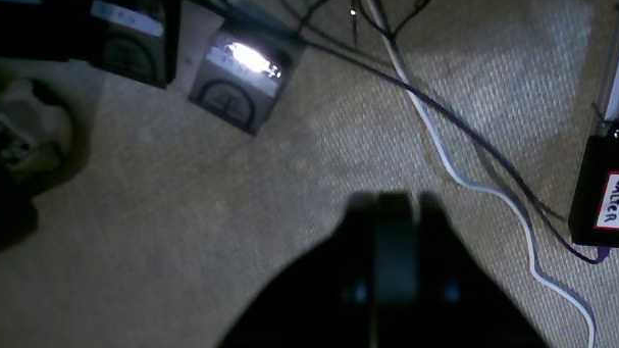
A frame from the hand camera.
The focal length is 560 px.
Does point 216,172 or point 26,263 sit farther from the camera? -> Point 26,263
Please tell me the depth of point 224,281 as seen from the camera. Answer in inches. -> 33.1 in
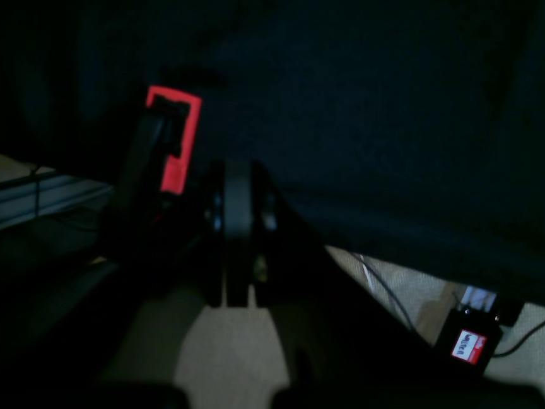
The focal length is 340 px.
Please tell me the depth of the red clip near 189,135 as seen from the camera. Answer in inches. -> 7.0 in
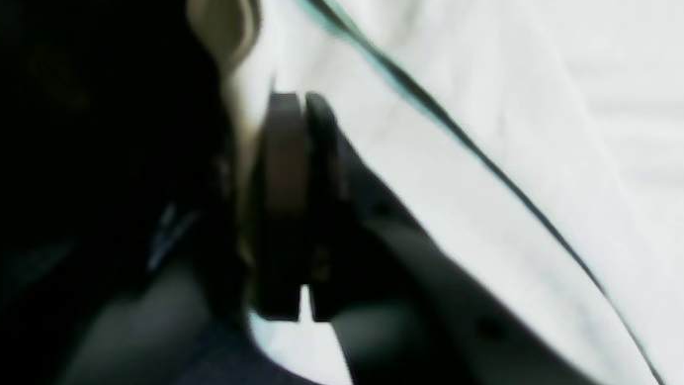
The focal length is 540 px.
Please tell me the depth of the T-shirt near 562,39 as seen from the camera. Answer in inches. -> 8.6 in
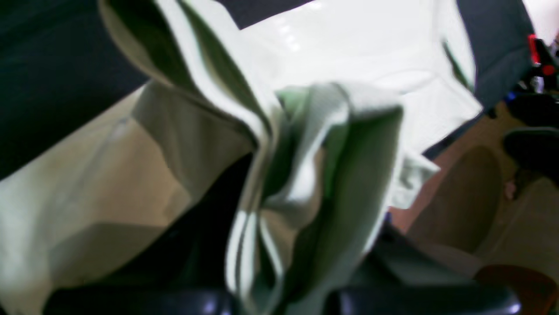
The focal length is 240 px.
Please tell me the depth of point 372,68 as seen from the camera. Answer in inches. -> 8.6 in
